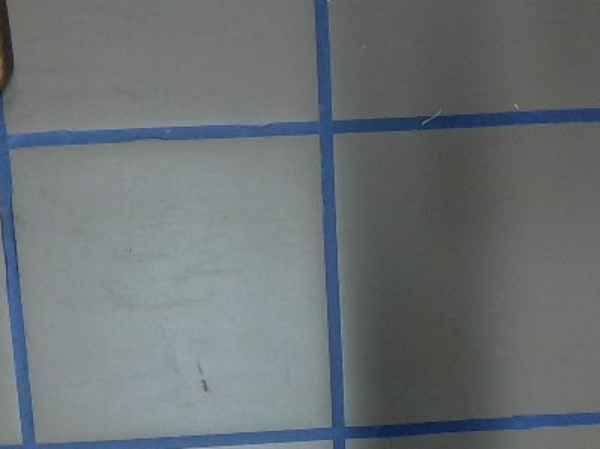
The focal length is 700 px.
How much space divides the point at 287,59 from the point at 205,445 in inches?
11.99

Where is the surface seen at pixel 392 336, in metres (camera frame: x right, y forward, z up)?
(0.072, 0.538, -0.088)

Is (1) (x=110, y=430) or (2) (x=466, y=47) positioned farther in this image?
(1) (x=110, y=430)

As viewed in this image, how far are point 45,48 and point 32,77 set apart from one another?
23 millimetres

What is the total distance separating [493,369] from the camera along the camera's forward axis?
53.7 centimetres

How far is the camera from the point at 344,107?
524 mm

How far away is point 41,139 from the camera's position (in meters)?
0.53

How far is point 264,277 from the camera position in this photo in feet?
1.76

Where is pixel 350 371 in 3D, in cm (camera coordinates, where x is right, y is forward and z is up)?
(4.0, 54.1, -11.5)

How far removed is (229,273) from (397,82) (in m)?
0.19

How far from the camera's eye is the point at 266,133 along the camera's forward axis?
0.53 meters

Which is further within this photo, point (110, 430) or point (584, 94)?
point (110, 430)

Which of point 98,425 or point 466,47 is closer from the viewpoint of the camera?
point 466,47

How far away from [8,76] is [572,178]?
1.403ft

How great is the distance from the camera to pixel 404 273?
533 millimetres

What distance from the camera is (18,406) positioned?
21.72 inches

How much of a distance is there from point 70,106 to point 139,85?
0.05 metres

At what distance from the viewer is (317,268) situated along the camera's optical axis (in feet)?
1.76

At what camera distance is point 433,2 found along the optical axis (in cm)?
51.5

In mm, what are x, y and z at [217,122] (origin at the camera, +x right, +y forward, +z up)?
(-61, 528, 76)

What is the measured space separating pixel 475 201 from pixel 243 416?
247mm
